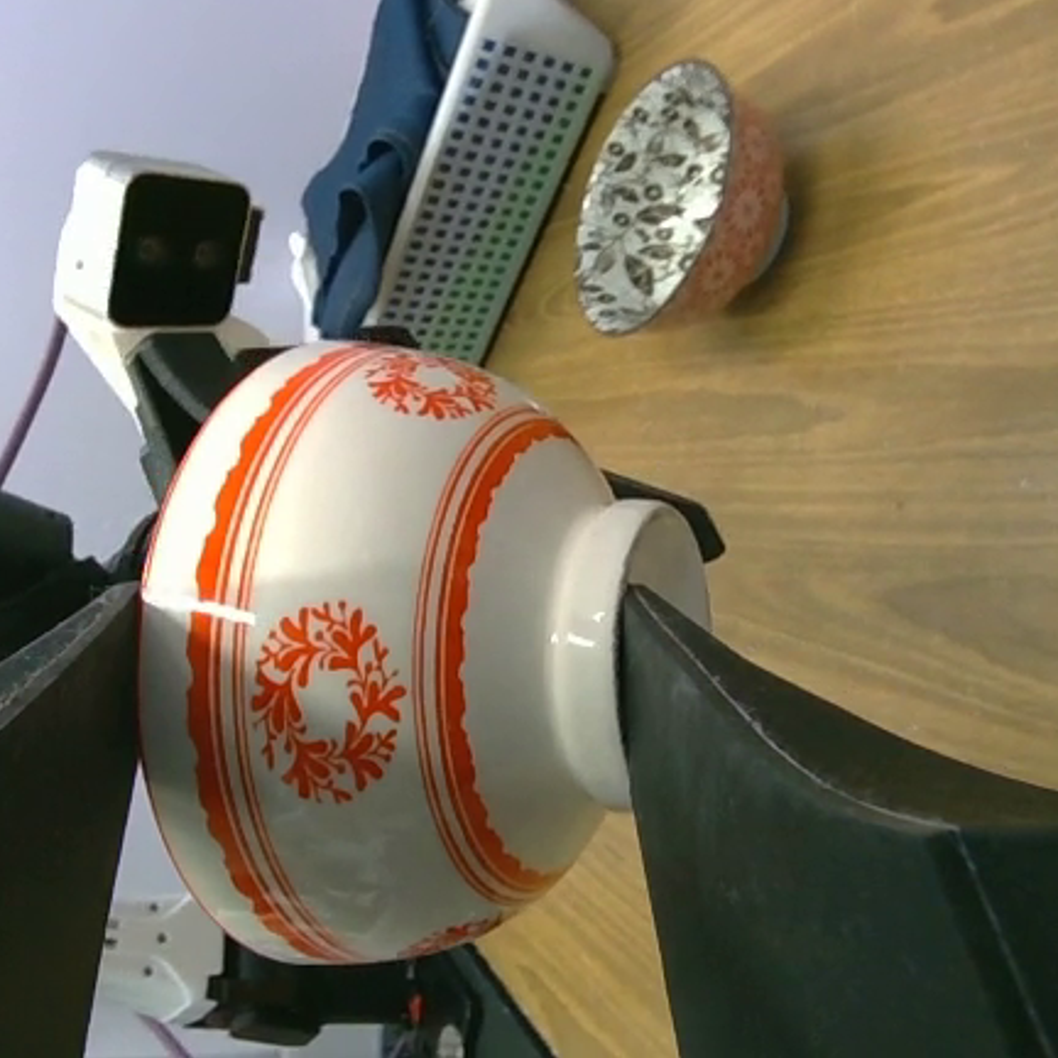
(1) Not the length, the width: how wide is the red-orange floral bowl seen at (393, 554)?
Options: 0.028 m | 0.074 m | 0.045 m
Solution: 0.074 m
